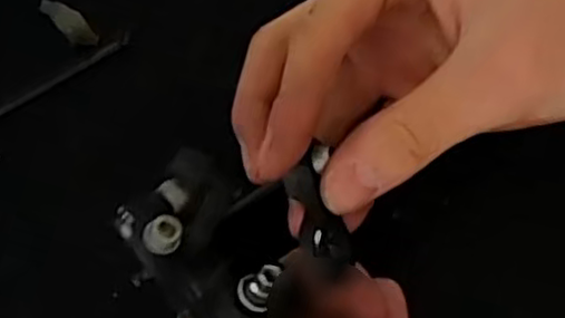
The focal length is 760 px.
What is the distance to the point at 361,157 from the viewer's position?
0.220 meters

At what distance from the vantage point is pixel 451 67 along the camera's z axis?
0.218m

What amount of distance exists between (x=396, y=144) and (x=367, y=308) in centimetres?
7.3

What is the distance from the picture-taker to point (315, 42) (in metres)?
0.222

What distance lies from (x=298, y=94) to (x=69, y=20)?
0.148 meters

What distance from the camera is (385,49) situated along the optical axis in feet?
0.848

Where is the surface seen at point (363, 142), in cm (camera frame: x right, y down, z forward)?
(2.3, -0.5, 22.0)

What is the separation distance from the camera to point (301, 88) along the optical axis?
0.713 ft

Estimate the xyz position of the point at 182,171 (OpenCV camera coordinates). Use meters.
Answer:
(-0.032, 0.004, 0.244)

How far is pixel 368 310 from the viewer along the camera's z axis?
26.5 centimetres

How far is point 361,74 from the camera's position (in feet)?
0.857

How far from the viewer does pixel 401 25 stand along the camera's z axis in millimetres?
255

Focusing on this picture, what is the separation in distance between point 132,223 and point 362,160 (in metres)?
0.074

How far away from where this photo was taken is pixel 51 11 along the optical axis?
1.055ft

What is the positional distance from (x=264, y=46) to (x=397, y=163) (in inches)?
2.46

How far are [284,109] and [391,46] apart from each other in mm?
60

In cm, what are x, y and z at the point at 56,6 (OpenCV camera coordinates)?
(-9.7, -6.6, 32.1)
